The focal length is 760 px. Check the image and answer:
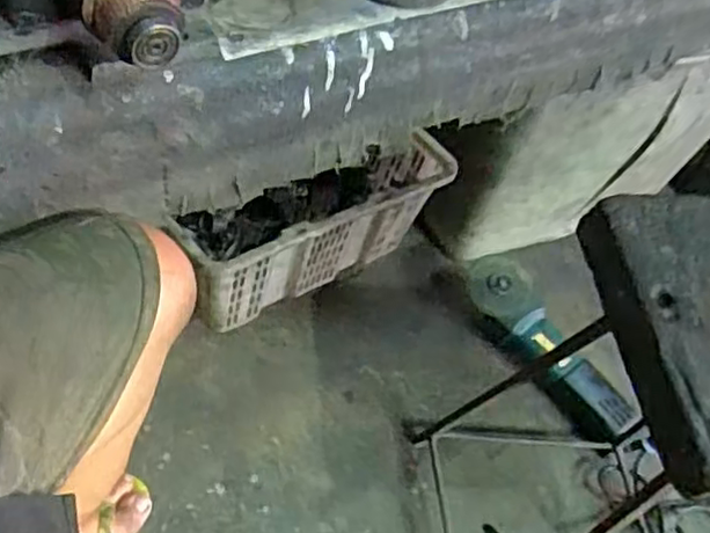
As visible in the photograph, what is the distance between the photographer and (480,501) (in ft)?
3.276

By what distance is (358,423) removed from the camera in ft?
3.379

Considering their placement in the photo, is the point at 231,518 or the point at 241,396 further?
the point at 241,396

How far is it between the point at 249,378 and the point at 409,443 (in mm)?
227

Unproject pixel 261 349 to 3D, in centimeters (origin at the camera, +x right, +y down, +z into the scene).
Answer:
(-13.6, 11.6, 105.2)

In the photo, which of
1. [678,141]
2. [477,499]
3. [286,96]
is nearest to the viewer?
[286,96]

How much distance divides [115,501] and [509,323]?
575mm

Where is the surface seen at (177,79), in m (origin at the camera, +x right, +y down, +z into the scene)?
(-0.129, -0.135, 0.531)

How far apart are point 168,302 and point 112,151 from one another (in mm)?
120

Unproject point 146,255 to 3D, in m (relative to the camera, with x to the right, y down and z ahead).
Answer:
(-0.146, -0.008, 0.510)

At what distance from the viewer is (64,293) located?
1.536 ft

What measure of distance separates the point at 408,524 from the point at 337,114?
0.557 metres

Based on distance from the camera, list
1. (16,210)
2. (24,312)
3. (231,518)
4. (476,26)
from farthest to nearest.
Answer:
(231,518) > (476,26) > (16,210) > (24,312)

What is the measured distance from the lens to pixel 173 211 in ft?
2.003

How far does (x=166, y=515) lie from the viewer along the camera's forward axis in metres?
0.892

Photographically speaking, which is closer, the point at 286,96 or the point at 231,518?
the point at 286,96

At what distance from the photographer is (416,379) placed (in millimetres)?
1078

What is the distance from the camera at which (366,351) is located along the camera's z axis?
1090 millimetres

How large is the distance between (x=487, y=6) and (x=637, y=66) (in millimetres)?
235

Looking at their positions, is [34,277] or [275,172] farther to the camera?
[275,172]

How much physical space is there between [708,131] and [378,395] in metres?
0.596

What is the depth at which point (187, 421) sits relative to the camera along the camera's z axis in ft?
3.172

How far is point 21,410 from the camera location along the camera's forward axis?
44.1 centimetres
